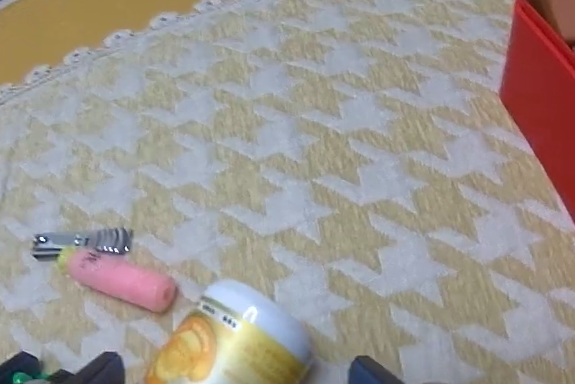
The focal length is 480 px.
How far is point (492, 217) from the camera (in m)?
0.19
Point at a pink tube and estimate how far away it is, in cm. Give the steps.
Pixel: (114, 276)
Edges: (109, 296), (123, 258)
Size in pixels = sqrt((123 - 109)^2 + (296 - 258)^2) = 40 px
Real size: about 1.8 cm
Depth = focal length * real size / size in pixels = 480 * 1.8 / 40 = 21.6 cm
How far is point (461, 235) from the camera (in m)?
0.19
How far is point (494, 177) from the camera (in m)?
0.20
